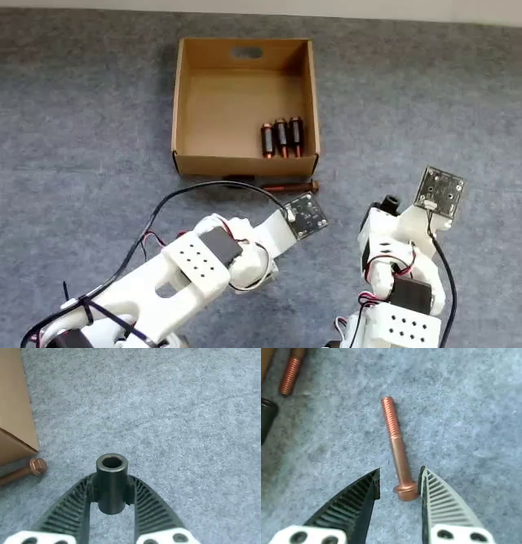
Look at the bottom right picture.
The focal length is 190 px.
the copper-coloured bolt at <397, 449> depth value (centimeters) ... 13.6
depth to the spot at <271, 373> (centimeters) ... 14.5
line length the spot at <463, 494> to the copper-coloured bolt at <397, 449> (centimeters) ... 6.1
